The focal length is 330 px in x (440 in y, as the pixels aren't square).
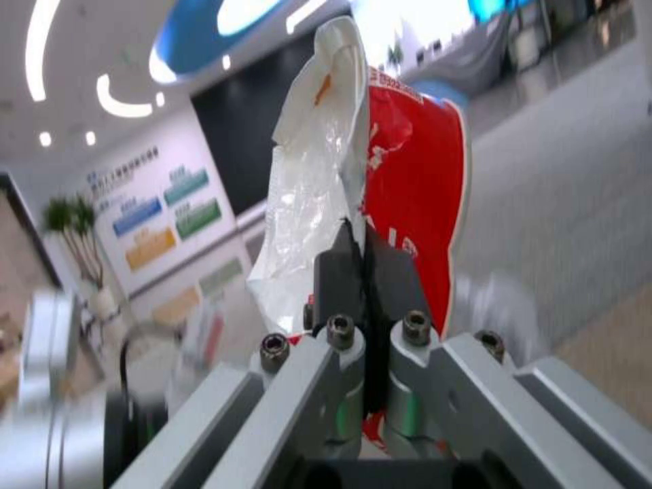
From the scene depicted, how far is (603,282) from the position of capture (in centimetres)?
81.8

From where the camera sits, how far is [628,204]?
1028mm

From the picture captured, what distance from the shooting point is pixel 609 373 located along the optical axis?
621 millimetres

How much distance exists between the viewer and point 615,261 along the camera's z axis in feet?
2.798

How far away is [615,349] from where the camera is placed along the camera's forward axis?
0.654 m

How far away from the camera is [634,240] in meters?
0.880

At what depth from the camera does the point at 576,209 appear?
1.155 m

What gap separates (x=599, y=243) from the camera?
942mm

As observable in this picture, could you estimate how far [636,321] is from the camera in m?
0.679
